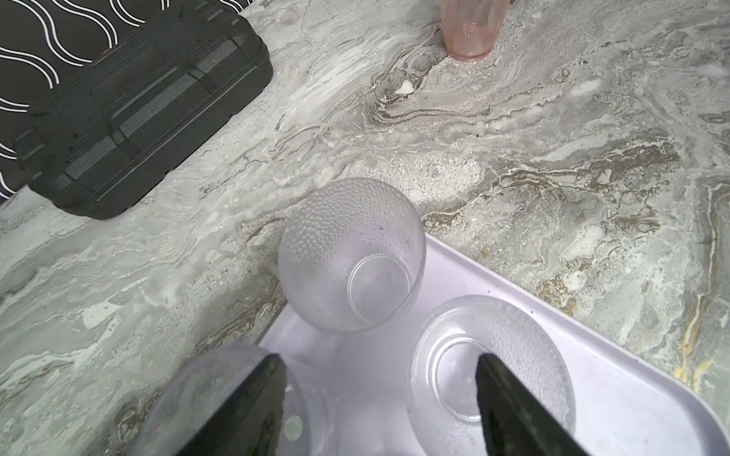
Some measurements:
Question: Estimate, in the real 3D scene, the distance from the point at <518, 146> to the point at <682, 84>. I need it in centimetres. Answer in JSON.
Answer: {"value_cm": 15.9}

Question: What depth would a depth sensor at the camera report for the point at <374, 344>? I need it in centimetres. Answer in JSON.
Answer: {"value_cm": 23.0}

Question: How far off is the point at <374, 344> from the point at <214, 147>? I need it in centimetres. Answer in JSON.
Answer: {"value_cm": 26.1}

